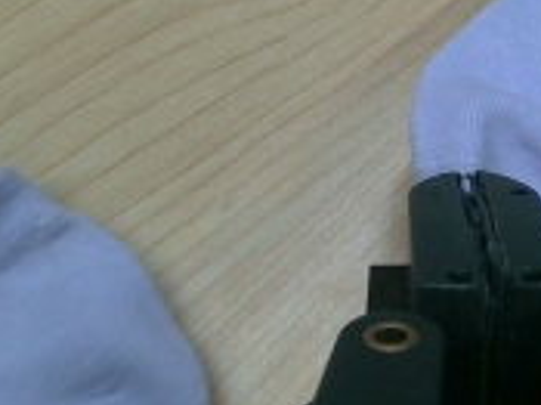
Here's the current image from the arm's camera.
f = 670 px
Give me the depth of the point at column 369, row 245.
143 mm.

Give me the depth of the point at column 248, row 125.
156 mm.

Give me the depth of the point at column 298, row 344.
136 mm.

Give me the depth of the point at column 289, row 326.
138 mm.

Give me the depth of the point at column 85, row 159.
156 mm.

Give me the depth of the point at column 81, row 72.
165 mm.

